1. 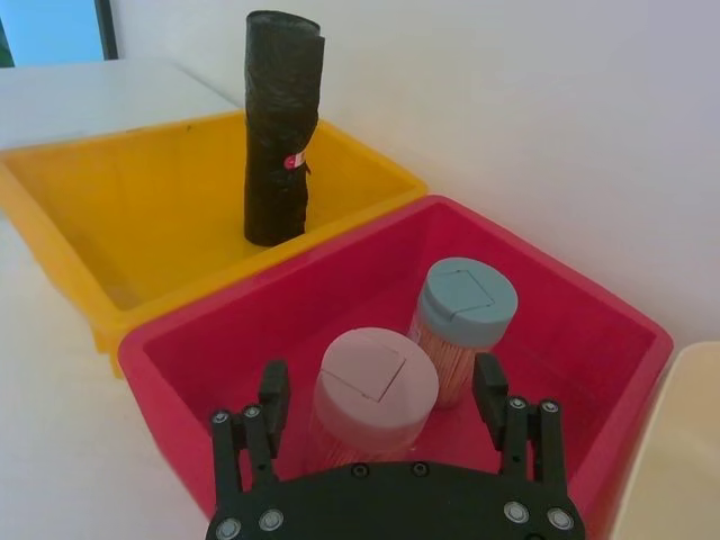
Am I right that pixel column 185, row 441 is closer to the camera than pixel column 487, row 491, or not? no
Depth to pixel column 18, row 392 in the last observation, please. 0.235 m
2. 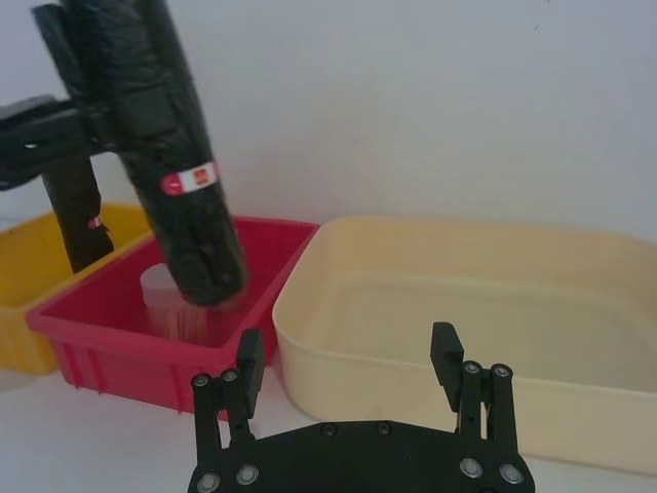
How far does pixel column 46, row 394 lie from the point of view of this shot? 0.330 m
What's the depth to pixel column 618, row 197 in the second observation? 0.456 m
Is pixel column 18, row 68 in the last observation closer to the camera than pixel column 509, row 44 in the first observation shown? no
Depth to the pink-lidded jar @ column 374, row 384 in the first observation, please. 0.177 m
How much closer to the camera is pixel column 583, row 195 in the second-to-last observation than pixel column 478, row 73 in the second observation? 0.115 m
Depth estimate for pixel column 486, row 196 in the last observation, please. 0.487 m
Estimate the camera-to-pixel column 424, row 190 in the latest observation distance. 0.500 m
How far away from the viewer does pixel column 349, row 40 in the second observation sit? 0.452 m
